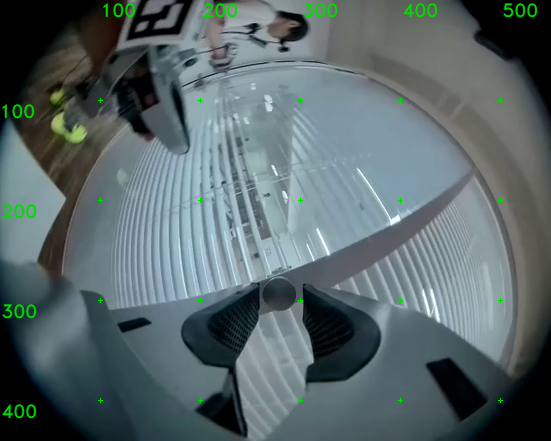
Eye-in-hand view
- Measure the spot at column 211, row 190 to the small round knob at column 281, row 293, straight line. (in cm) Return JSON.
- {"answer_cm": 18.4}
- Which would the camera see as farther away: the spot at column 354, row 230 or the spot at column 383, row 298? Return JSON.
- {"answer": "spot at column 354, row 230"}
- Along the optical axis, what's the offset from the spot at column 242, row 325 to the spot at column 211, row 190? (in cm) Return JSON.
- {"answer_cm": 12.0}
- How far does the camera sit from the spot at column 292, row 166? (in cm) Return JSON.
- {"answer_cm": 21.4}
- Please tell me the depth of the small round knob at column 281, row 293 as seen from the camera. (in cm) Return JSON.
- {"answer_cm": 10.8}
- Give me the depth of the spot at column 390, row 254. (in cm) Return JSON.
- {"answer_cm": 12.3}
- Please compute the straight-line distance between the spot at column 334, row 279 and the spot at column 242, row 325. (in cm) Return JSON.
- {"answer_cm": 9.5}
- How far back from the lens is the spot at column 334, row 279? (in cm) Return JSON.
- {"answer_cm": 11.9}
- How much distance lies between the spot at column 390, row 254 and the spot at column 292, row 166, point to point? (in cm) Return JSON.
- {"answer_cm": 19.4}
